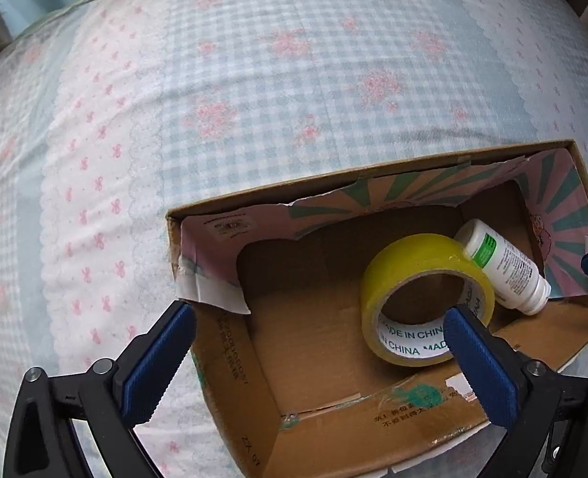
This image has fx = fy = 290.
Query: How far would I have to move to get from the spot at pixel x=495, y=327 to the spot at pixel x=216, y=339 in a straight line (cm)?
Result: 24.5 centimeters.
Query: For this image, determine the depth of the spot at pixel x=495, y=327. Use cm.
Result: 22.3 centimeters.
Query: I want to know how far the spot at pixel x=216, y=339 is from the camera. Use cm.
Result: 16.5 centimeters.
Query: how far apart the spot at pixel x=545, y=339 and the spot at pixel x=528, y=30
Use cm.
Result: 48.3 centimeters.
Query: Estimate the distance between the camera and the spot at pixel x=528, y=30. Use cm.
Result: 27.5 centimeters.
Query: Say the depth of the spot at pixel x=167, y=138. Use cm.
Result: 25.8 centimeters.
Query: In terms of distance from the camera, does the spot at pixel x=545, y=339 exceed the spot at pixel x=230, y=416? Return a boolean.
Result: True
